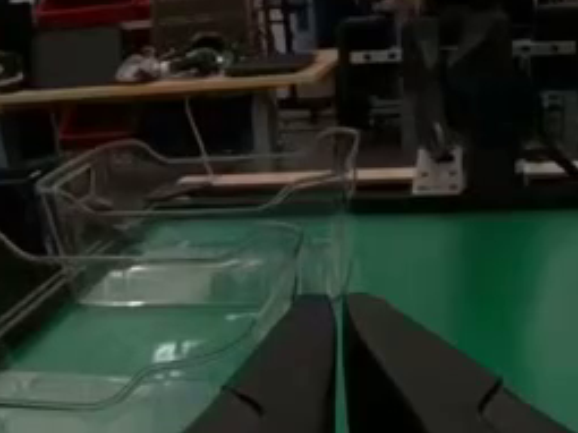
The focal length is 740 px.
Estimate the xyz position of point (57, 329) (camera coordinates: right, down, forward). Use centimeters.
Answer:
(-17.9, 8.8, 56.4)

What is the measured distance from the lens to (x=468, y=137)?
0.735 meters

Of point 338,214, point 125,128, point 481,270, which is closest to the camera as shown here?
point 481,270

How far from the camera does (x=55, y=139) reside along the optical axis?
3480 millimetres

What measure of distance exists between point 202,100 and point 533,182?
222.1 cm

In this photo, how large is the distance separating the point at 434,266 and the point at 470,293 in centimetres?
6.1

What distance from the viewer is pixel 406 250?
2.162 feet

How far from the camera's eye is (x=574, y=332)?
1.608 ft

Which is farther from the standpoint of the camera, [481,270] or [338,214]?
[338,214]

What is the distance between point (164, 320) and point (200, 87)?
204.0 centimetres

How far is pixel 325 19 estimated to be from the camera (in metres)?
3.519

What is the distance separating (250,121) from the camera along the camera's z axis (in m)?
2.871

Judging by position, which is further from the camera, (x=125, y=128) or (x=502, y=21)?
(x=125, y=128)

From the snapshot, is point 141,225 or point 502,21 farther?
point 141,225

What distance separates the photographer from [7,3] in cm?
379.3

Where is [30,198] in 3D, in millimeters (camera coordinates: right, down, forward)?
(-865, -61, 2424)

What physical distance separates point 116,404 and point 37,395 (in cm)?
8.0

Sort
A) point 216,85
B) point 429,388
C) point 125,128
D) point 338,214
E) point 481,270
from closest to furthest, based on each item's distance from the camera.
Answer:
1. point 429,388
2. point 481,270
3. point 338,214
4. point 216,85
5. point 125,128

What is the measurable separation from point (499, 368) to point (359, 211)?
1.118 ft

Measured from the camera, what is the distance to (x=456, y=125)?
2.407 feet

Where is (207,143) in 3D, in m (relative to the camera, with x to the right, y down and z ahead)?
(-0.332, -0.293, 2.957)

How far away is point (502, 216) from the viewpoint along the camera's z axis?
28.42 inches
